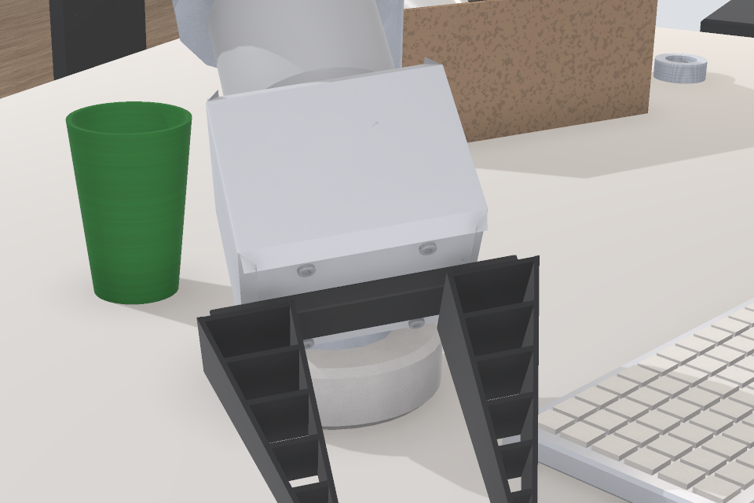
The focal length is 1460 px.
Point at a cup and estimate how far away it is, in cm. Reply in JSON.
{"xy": [132, 196], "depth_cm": 87.5}
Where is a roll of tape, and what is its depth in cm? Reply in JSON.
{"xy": [680, 68], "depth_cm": 145.9}
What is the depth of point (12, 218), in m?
1.05
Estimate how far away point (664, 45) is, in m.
1.62
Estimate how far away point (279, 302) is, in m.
0.41
